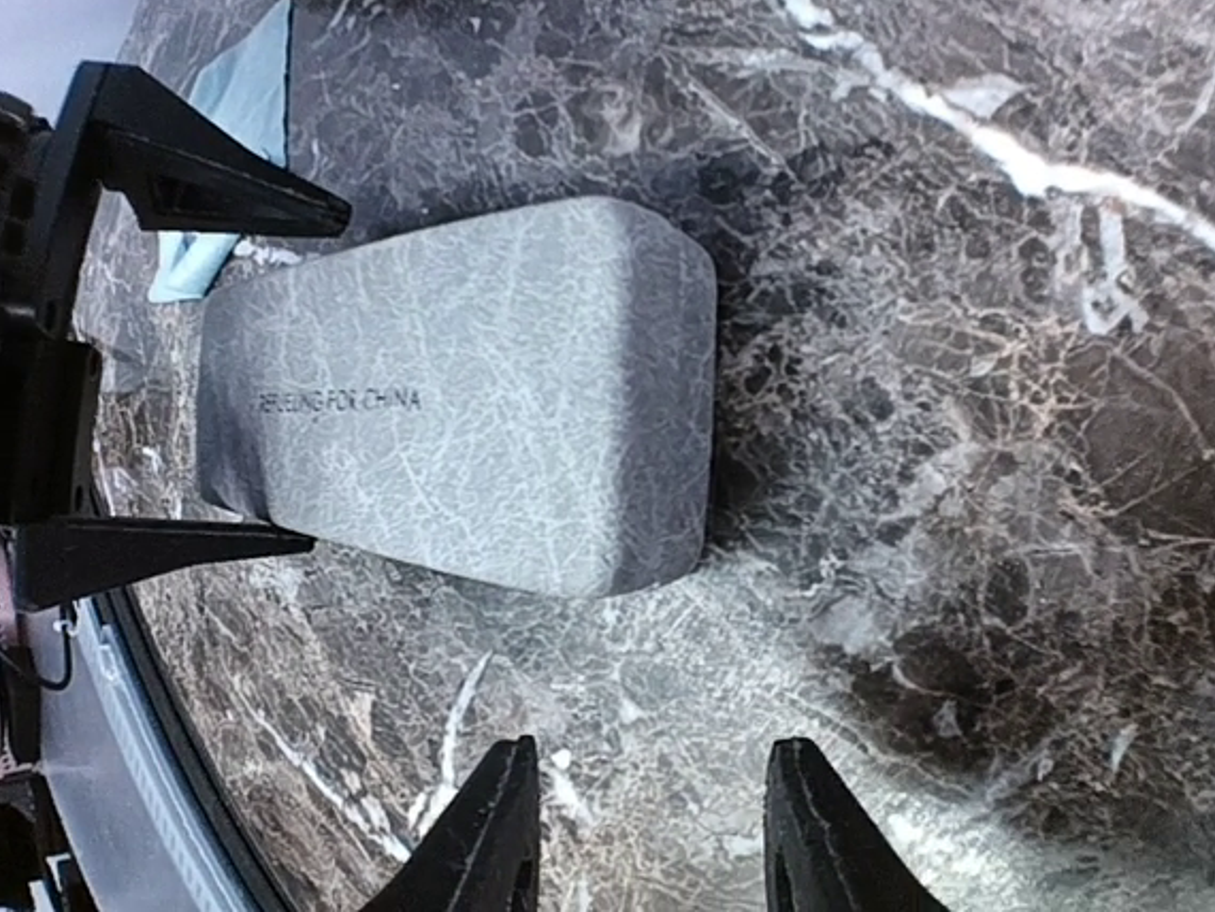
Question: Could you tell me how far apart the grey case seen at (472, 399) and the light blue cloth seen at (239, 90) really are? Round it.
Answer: About 25 centimeters, straight-line.

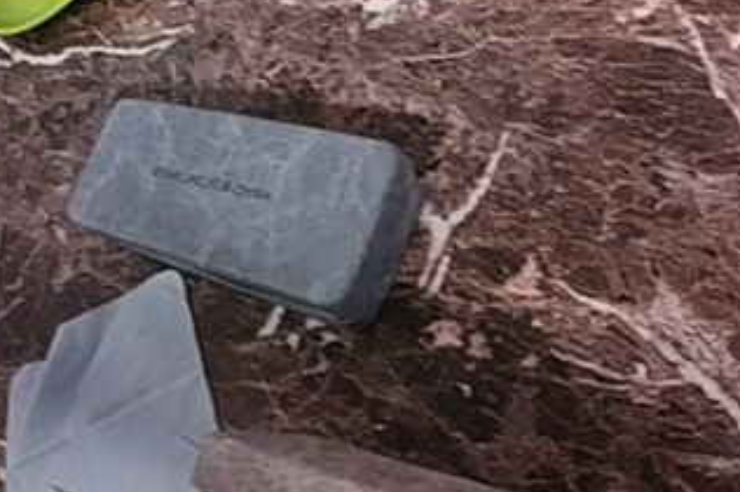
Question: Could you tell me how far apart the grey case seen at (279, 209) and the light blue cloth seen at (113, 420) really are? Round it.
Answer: About 13 centimeters, straight-line.

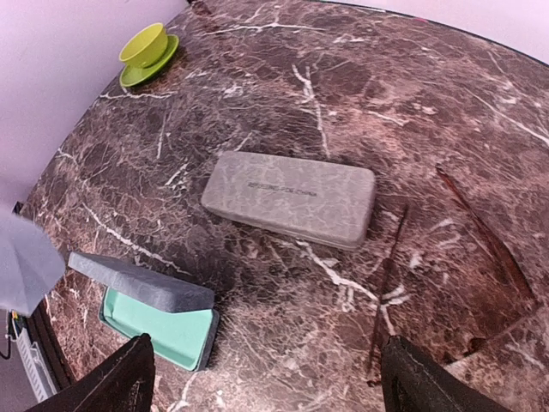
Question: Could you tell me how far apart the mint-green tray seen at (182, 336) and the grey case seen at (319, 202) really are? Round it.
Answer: About 19 centimeters, straight-line.

